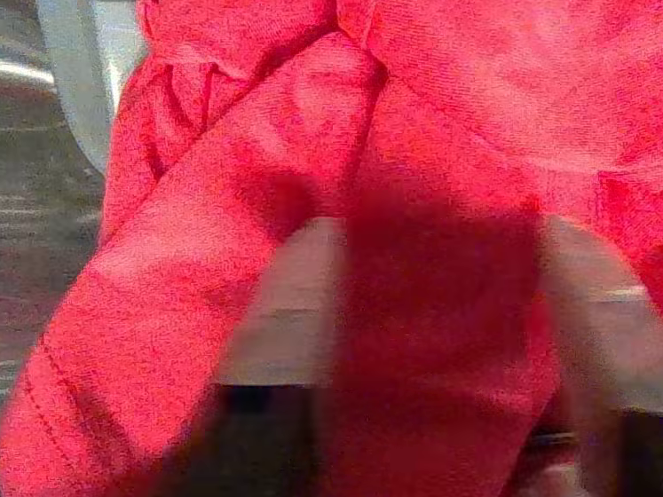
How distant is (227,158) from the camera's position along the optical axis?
0.390 ft

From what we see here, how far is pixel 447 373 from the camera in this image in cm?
11.3

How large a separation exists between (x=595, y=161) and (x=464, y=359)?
4.7 centimetres

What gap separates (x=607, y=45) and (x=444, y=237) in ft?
0.158

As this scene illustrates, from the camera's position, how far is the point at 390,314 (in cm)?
11.5

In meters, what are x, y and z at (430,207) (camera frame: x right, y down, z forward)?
(0.020, -0.008, 0.116)

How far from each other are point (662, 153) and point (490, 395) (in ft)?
0.189

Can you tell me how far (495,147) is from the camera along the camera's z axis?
114mm

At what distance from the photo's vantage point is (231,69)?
4.91 inches

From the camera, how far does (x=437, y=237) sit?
115mm

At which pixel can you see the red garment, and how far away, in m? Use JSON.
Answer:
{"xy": [532, 84], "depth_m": 0.108}

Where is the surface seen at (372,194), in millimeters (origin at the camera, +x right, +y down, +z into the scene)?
(9, -11, 118)

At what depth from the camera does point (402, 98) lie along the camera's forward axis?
0.388ft

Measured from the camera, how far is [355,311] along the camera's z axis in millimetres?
116

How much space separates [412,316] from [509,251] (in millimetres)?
24
